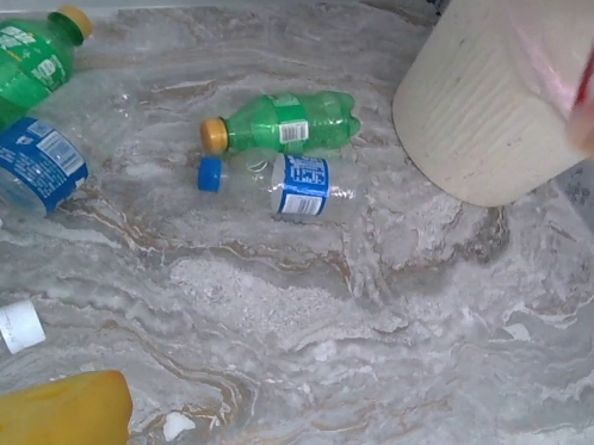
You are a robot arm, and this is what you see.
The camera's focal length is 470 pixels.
Operator: how far is the green bottle at column 286, row 123 away from the gripper tips
Use millimeters.
Robot: Around 378 mm
